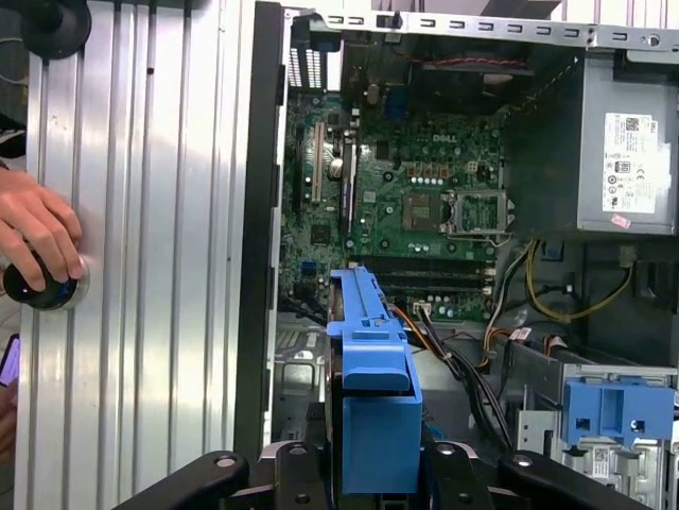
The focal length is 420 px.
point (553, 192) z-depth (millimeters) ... 367
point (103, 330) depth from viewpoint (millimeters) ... 482
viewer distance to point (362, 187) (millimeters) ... 465
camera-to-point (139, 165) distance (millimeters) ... 481
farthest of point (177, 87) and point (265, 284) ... point (177, 87)
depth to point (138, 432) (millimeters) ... 483
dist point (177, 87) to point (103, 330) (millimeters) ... 293
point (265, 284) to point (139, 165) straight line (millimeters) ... 277
